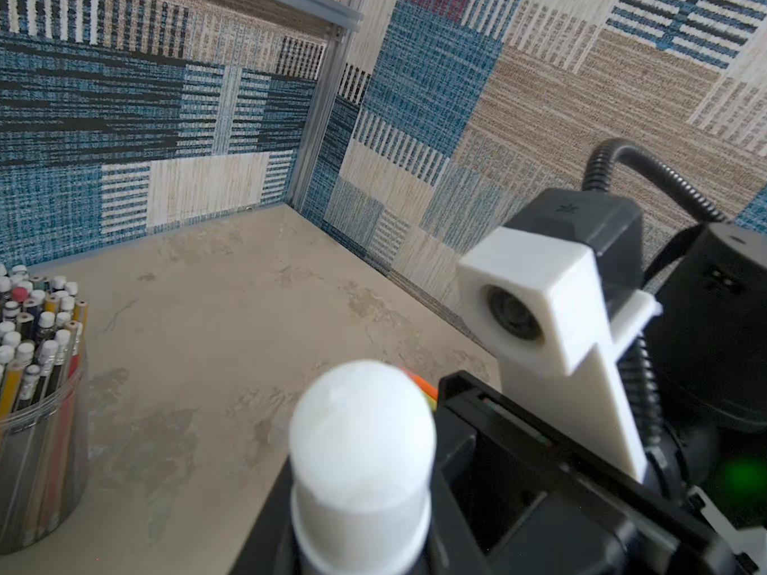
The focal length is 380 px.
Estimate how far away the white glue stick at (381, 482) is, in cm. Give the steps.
Real span ≈ 2.0 cm
Edge pixels: (293, 482), (430, 482)
Apparent span = 430 − 293 = 137 px
Depth = focal length × real span ÷ apparent span = 380 × 2.0 ÷ 137 = 5.5 cm
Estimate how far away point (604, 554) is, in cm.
10.0
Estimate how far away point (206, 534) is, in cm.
32.7
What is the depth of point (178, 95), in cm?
55.9
